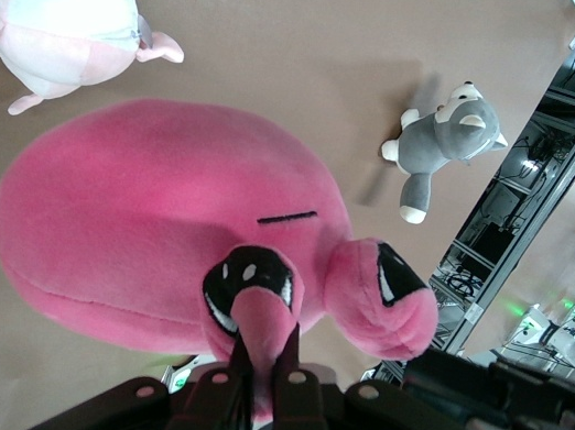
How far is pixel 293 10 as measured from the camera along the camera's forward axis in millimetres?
560

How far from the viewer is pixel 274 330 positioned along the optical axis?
0.139 meters

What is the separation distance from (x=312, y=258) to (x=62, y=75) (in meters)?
0.247

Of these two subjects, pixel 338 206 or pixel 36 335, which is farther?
pixel 36 335

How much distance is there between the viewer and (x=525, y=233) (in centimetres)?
167.7

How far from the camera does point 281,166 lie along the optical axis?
20.3cm

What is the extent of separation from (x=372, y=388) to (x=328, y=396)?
1.4 centimetres

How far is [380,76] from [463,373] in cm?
57.5

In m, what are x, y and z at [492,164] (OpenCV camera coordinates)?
(0.554, -0.137, 1.131)

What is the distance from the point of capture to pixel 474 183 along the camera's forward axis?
1127mm

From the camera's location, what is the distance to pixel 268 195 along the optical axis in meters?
0.196

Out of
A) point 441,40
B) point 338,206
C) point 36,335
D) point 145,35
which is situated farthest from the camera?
point 441,40

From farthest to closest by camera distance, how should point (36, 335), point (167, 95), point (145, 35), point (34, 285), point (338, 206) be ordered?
point (36, 335) → point (167, 95) → point (145, 35) → point (338, 206) → point (34, 285)

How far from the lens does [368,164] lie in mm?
819

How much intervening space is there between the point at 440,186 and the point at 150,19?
30.72 inches

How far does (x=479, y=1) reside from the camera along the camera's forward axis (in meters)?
0.768

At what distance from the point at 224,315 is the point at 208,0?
0.451m

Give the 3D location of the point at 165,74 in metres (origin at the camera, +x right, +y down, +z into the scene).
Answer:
(-0.146, -0.169, 0.508)

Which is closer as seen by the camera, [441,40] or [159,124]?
[159,124]

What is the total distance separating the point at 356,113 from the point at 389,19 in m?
0.158

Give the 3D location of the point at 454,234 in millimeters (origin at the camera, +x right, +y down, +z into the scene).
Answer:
(478, 56, 1213)

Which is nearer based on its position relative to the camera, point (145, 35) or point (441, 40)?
point (145, 35)

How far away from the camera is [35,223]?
0.185 m
